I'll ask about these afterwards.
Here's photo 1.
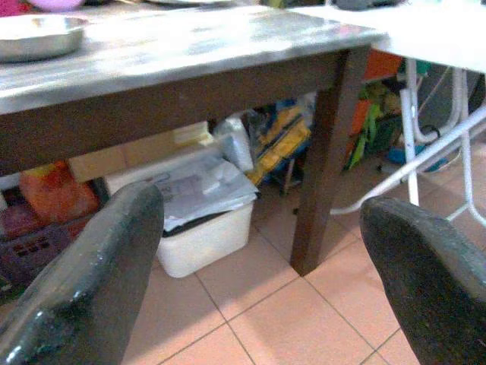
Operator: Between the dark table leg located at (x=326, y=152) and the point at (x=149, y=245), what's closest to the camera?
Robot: The point at (x=149, y=245)
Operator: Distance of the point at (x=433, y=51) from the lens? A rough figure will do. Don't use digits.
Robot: Five hundred one millimetres
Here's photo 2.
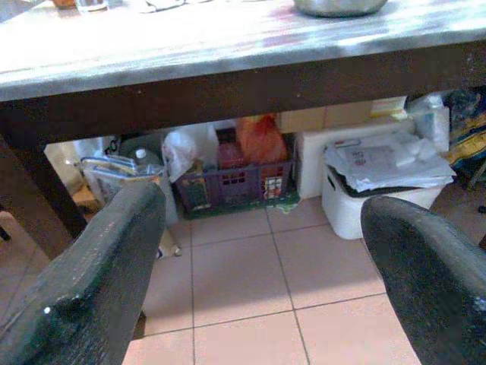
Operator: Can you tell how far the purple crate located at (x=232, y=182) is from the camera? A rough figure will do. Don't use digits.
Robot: One thousand thirty-six millimetres
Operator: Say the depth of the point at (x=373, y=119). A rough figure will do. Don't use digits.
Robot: Nine hundred ninety-four millimetres
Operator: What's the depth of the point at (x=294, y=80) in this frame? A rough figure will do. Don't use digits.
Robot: Three hundred ninety millimetres
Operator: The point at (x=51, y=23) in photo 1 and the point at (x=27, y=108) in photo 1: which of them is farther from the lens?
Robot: The point at (x=51, y=23) in photo 1
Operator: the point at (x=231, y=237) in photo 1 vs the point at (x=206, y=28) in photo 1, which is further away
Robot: The point at (x=231, y=237) in photo 1
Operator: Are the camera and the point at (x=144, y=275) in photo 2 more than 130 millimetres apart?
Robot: Nope
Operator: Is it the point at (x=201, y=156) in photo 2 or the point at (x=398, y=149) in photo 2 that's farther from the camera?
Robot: The point at (x=201, y=156) in photo 2
